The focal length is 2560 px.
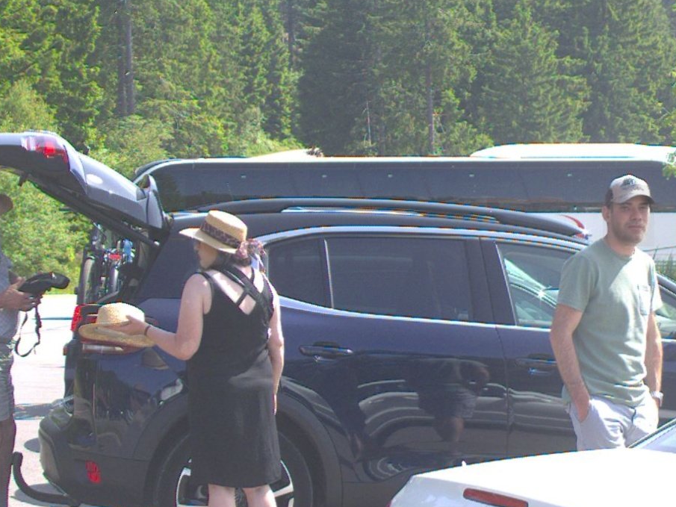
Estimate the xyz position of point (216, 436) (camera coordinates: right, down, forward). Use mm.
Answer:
(-496, 747, 10515)

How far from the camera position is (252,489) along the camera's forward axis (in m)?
10.5

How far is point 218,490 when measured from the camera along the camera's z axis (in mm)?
10528

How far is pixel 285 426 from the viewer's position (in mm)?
10580

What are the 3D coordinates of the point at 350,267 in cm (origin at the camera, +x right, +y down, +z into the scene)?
(6, 6, 1154)

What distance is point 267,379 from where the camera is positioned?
34.6 feet

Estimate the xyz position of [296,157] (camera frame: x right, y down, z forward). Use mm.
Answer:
(-880, -2010, 54381)

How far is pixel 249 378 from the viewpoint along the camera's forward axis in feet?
34.5

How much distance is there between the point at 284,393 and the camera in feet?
34.7

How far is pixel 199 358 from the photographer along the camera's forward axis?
34.3 ft

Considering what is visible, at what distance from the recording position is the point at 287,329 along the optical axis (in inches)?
417

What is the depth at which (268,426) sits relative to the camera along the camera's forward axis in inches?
415
